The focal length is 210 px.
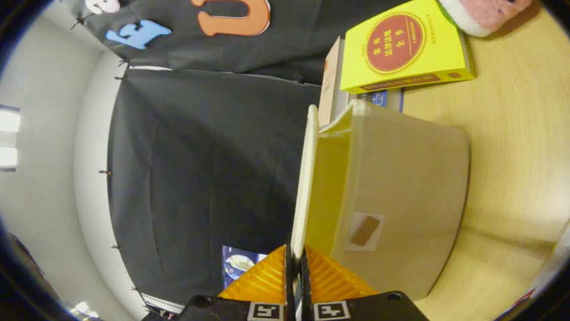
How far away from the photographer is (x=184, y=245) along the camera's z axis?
113.2 centimetres

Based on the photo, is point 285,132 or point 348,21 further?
point 285,132

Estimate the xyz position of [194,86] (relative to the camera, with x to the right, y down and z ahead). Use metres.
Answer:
(-0.499, -0.460, 0.990)

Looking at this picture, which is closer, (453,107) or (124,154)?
(453,107)

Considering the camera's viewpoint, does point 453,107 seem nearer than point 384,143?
No

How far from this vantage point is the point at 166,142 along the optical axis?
3.513 ft

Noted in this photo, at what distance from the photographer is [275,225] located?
1.110 m

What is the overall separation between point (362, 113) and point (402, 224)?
11.7 cm

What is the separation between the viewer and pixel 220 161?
1067 mm

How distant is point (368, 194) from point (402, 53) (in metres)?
0.258

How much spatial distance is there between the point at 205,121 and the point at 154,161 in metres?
0.456

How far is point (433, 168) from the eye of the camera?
16.1 centimetres

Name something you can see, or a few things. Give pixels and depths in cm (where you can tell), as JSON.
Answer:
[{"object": "wooden table", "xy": [530, 131]}, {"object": "red round label", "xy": [404, 48], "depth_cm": 23.0}, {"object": "storage box", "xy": [401, 196], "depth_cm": 15.4}]

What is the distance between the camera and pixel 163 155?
3.551ft

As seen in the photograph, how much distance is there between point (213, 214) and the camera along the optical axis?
1.114m

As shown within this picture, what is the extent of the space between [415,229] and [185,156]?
1.152 meters

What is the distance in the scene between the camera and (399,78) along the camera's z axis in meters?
0.254

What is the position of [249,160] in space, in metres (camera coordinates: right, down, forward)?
(-0.181, -0.001, 1.053)
